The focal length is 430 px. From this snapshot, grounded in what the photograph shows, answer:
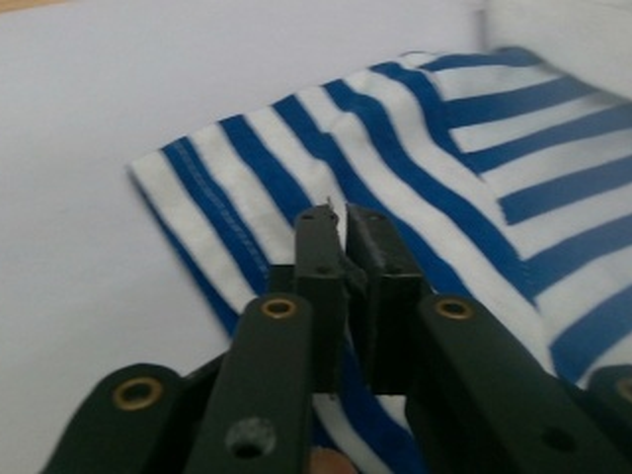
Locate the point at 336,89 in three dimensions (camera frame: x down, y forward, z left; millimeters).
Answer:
(-51, 149, -7)

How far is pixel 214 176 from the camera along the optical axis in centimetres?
12.4

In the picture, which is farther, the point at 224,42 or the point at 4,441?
the point at 224,42

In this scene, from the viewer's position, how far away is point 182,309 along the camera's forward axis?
0.339 ft

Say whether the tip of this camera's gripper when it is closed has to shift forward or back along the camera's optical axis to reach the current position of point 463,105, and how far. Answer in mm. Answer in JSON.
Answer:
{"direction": "forward", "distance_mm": 34}

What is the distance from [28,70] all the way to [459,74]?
0.480 feet

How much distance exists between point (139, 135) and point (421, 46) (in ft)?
0.366

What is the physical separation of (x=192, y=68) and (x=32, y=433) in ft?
0.383

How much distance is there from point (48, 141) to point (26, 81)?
0.089 ft

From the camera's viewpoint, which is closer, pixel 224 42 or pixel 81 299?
pixel 81 299

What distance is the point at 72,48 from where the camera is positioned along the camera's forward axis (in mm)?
141

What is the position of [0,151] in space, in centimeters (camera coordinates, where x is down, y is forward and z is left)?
(-2.5, 11.7, 9.0)

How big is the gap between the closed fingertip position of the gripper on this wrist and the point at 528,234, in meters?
0.050

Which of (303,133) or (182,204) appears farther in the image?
(303,133)

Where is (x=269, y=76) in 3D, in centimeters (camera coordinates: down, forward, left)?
(-5.6, 14.8, 1.6)

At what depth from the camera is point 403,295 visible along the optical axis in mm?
77

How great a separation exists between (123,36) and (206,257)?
0.307ft

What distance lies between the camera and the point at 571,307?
4.02 inches

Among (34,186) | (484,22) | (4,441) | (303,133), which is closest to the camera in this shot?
(4,441)

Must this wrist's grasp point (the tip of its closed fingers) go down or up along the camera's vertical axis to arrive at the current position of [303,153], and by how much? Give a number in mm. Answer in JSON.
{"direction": "up", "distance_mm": 28}

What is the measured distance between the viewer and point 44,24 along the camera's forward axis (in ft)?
0.476

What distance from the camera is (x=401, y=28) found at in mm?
172

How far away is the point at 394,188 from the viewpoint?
12.2 cm

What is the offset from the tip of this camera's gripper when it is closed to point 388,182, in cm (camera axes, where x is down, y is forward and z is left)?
(-1.8, 1.2, -1.6)

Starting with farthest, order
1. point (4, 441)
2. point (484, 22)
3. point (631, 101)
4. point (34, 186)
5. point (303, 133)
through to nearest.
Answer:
1. point (484, 22)
2. point (631, 101)
3. point (303, 133)
4. point (34, 186)
5. point (4, 441)

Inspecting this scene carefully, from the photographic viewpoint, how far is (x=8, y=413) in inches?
3.40

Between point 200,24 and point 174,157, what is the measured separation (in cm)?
6.3
